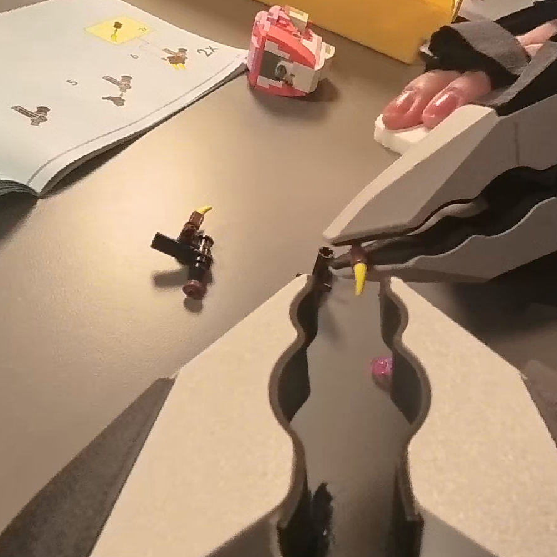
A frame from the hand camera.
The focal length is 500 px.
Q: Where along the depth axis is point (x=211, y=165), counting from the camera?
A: about 28.4 cm
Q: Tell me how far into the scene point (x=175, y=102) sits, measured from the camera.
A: about 31.9 cm
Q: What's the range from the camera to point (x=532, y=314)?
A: about 24.6 cm
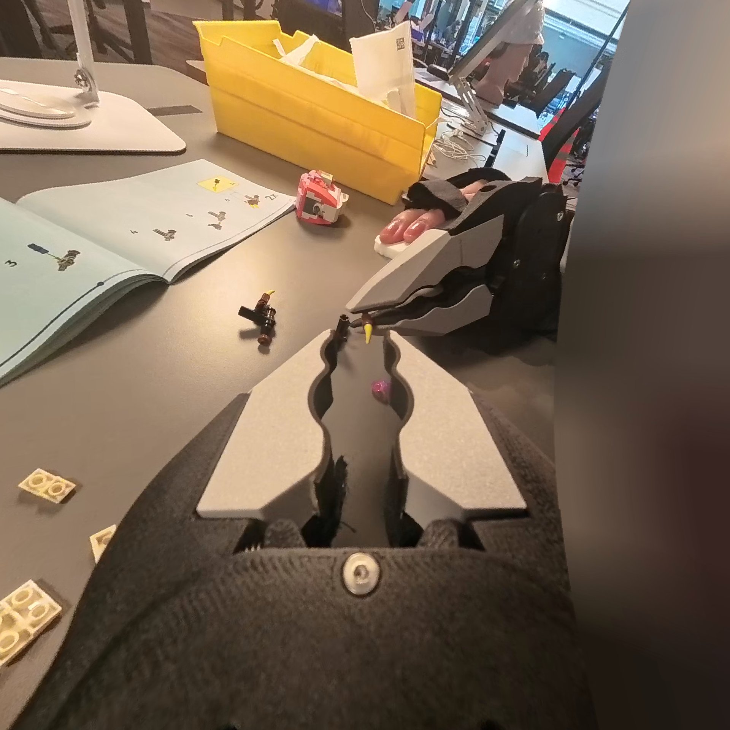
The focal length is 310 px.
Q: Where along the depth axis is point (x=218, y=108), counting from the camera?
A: about 39.3 cm
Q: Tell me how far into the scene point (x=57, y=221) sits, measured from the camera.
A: about 21.9 cm
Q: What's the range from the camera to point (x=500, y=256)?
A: about 19.3 cm
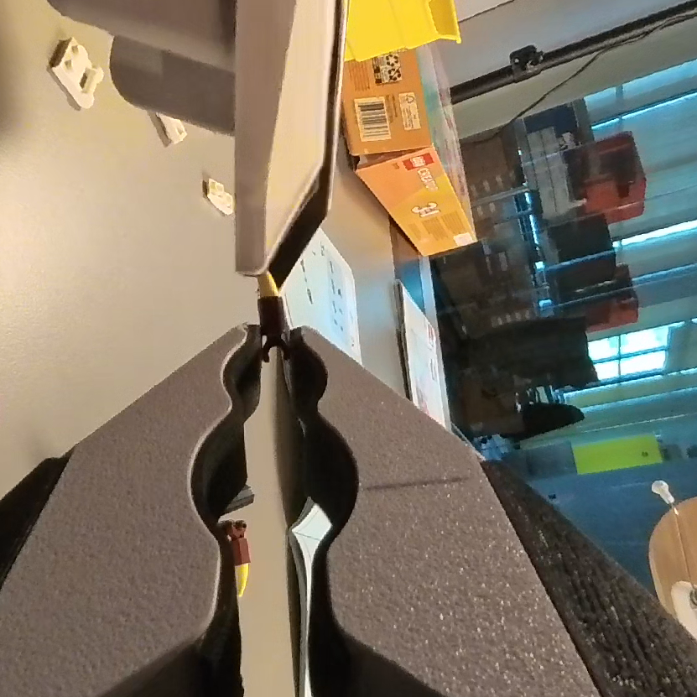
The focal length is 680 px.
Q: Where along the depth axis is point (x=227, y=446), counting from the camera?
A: about 10.1 cm
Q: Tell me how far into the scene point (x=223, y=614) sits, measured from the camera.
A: about 7.1 cm
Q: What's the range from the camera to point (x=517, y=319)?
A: about 494.4 cm
